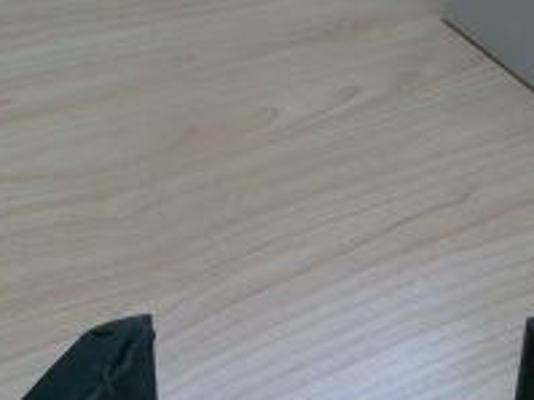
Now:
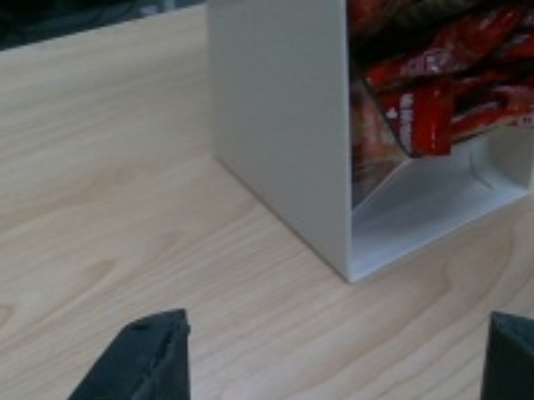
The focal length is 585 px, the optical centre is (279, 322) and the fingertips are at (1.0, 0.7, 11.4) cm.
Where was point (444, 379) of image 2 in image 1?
out of view
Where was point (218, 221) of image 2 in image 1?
[452, 68]
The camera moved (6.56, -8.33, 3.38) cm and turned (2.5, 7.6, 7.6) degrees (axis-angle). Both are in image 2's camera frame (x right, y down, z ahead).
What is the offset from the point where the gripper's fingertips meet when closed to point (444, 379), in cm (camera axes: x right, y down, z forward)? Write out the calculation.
Same point in image 1: out of view, so can't triangulate
Estimated depth ≈ 24.8 cm
Right of the camera = (x - centre x) * depth / focal length = (444 - 279) * 24.8 / 585 = 7.0 cm
Down from the camera = (y - centre y) * depth / focal length = (379 - 322) * 24.8 / 585 = 2.4 cm
From the fingertips = (right, down, depth) - fingertips = (7.0, 2.4, 24.8) - (1.0, 0.7, 11.4) = (6.0, 1.7, 13.4) cm
Between the fingers? no
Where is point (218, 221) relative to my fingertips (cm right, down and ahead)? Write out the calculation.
Same point in image 1: (452, 68)
Lens distortion: small
With the camera's turn undone = (452, 68) rotated by (-2.5, -7.6, -7.6) degrees = (337, 89)
Disparity in y = 89 - 221 = -132 px
Pixels from centre = 89 - 322 = -233 px
Depth = (focal length * move down - pixels from centre * move ahead) / disparity = (585 * (-8.33) - (-233) * 3.38) / (-132) = (-4873.05 - (-787.54)) / (-132) = -4085.51 / (-132) = 31.0 cm
Right of the camera = (x - centre x) * depth / focal length = (218 - 279) * 31.0 / 585 = -3.2 cm
Down from the camera = (y - centre y) * depth / focal length = (221 - 322) * 31.0 / 585 = -5.4 cm
From the fingertips = (right, down, depth) - fingertips = (-3.2, -5.4, 31.0) - (1.0, 0.7, 11.4) = (-4.2, -6.1, 19.6) cm
Between the fingers? no
